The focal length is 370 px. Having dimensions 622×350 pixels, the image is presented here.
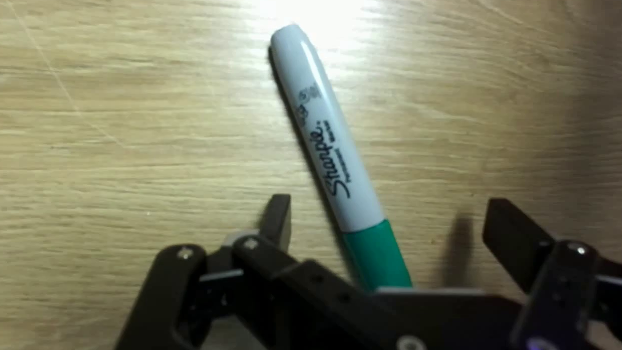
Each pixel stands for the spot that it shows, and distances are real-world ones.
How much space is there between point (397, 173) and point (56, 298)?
0.15 meters

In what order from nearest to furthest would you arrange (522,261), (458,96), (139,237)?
(522,261) < (139,237) < (458,96)

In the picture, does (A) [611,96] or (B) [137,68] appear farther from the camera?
(A) [611,96]

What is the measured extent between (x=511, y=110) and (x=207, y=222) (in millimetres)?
153

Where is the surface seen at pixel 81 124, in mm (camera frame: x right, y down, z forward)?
(-92, -20, 148)

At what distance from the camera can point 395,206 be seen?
172 millimetres

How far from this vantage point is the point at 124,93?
0.15 metres

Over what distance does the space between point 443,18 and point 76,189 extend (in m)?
0.18

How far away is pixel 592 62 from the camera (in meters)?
0.19

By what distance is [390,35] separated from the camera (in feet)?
0.55

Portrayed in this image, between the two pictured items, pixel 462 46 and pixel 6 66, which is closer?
pixel 6 66

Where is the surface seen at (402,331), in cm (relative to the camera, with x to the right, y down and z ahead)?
(1.8, 3.1, 7.2)

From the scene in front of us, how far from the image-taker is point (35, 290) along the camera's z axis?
0.15 metres

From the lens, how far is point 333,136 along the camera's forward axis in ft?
0.48

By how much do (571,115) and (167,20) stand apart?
0.20 meters

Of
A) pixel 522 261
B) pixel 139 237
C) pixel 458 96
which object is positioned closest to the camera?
pixel 522 261

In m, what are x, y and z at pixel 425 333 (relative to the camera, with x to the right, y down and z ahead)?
(0.023, 0.031, 0.073)

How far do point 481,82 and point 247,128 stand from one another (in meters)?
0.11

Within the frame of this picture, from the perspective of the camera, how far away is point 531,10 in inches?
7.07

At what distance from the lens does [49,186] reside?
14.7cm

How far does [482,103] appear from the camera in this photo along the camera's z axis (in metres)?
0.18

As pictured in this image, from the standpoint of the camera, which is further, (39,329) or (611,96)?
(611,96)

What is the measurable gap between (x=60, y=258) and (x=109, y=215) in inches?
1.01
